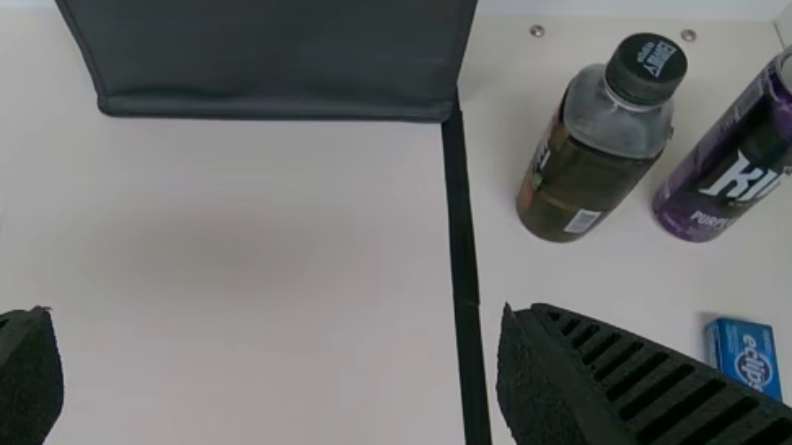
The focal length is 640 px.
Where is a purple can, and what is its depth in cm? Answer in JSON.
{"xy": [786, 116], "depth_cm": 37.4}
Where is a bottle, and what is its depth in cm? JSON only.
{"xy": [608, 132], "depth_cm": 38.3}
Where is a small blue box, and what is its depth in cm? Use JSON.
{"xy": [739, 348], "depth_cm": 43.9}
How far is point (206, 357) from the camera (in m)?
0.455
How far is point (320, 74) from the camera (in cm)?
50.1
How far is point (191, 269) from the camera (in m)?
0.483
